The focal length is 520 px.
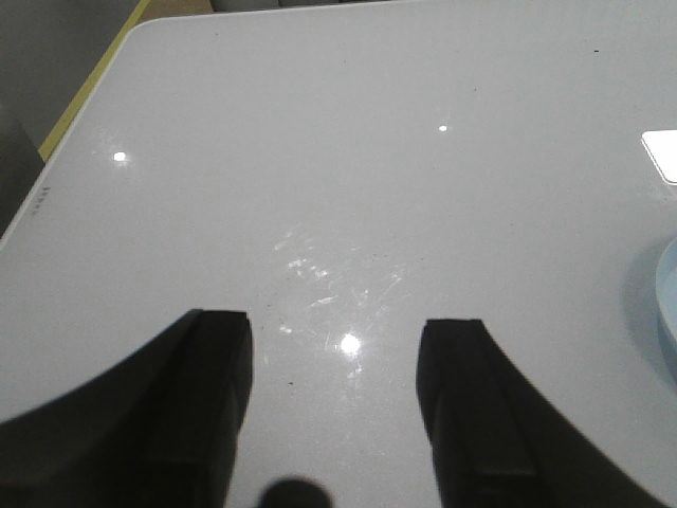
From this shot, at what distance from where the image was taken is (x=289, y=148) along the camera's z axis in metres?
0.551

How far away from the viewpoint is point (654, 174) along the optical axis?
473 mm

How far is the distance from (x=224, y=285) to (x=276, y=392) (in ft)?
0.359

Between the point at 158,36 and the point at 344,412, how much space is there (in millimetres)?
635

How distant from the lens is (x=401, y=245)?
443 millimetres

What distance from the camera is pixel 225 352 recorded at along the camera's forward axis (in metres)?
0.099

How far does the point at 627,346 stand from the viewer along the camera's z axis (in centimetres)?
36.1

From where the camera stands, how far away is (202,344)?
0.334 feet

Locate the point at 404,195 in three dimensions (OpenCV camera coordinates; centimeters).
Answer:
(6.1, -3.3, 48.5)

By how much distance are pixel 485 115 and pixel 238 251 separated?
300 millimetres

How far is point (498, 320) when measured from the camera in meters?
0.385

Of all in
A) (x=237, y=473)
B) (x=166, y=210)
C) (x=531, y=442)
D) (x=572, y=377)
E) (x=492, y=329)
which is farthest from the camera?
(x=166, y=210)

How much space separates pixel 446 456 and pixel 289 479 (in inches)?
10.51

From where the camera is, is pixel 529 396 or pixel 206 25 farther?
pixel 206 25

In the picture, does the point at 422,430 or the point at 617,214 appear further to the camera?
the point at 617,214

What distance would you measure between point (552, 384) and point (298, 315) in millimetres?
186

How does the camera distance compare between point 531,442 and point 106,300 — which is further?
point 106,300

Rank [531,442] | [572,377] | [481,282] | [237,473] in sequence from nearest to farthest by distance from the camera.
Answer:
1. [531,442]
2. [237,473]
3. [572,377]
4. [481,282]

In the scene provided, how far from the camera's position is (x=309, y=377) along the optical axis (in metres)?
0.367

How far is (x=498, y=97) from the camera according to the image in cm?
57.7

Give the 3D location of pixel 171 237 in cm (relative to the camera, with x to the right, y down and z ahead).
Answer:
(-15.3, 0.6, 47.6)

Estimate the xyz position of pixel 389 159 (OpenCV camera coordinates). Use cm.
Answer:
(5.1, -7.2, 52.3)

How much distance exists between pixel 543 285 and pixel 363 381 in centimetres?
15.9
